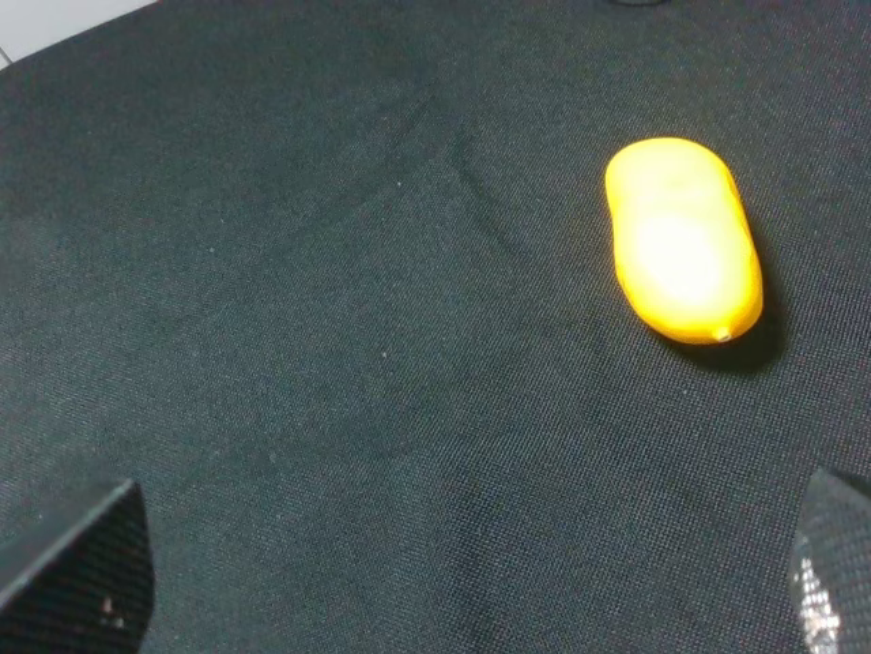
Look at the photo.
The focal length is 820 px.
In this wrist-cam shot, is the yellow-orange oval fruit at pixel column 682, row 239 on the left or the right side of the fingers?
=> right
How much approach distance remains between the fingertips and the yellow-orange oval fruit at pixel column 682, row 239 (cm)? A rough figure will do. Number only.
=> 25
